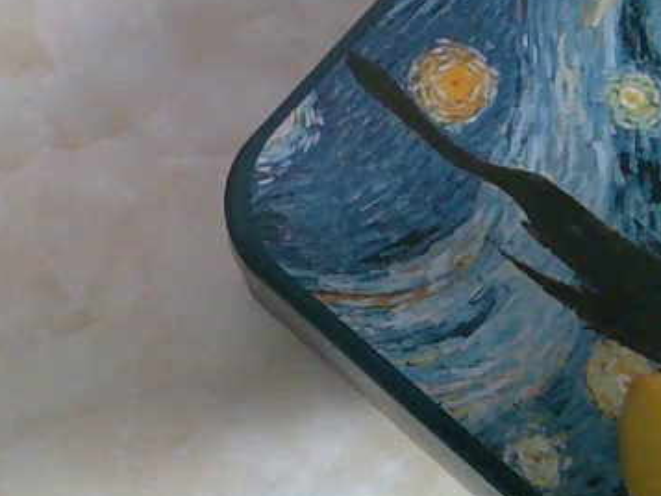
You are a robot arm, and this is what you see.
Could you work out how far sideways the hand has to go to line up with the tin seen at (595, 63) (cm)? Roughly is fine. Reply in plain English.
The lateral offset of the tin seen at (595, 63) from the gripper fingertips is 5 centimeters to the right.

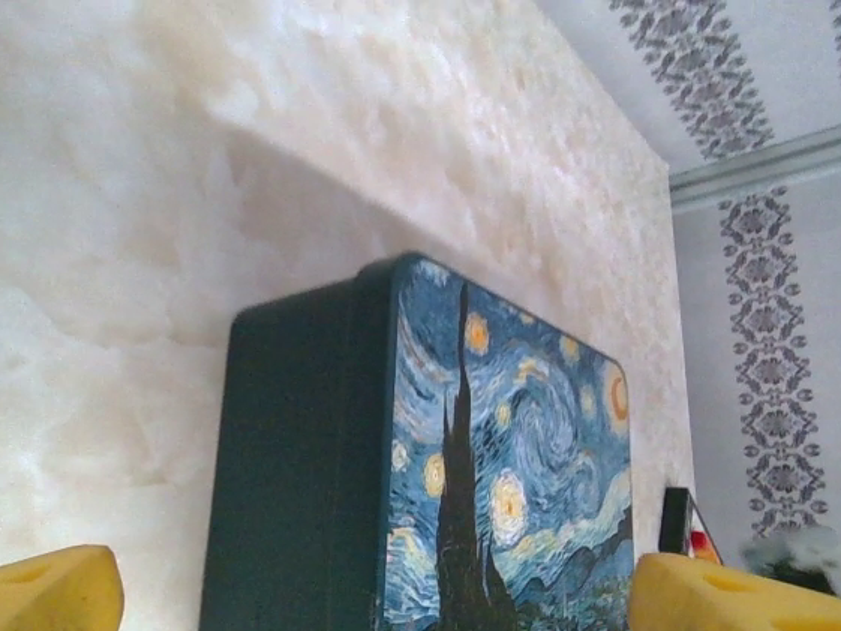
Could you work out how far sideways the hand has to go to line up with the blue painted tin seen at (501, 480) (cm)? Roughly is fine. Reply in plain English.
The lateral offset of the blue painted tin seen at (501, 480) from the gripper fingertips is 4 centimeters to the right.

